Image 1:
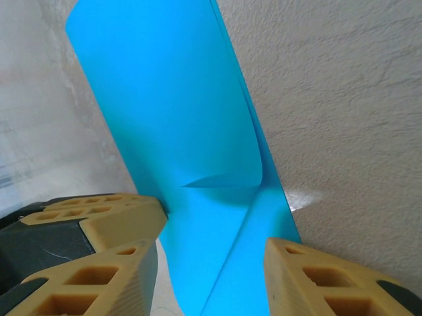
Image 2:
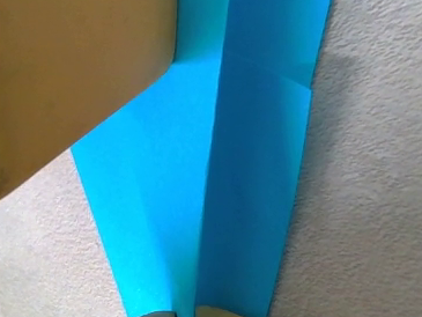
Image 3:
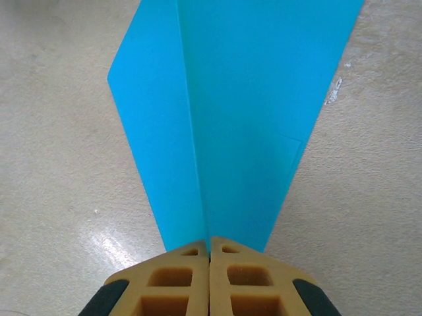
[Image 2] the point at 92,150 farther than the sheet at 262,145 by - 3.4 centimeters
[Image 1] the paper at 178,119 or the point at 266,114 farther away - the paper at 178,119
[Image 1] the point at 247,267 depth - 11.4 centimeters
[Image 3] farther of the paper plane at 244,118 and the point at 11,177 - the point at 11,177
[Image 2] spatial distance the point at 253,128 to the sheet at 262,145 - 0.3 centimeters
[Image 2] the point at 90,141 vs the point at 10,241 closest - the point at 90,141
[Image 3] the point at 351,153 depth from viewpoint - 9.9 centimeters
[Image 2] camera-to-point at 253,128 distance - 7.5 centimeters
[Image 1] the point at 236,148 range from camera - 9.4 centimeters
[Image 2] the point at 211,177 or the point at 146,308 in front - the point at 211,177
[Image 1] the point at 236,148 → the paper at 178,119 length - 3.1 centimeters
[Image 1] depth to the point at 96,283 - 7.4 centimeters
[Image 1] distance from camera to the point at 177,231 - 14.4 centimeters
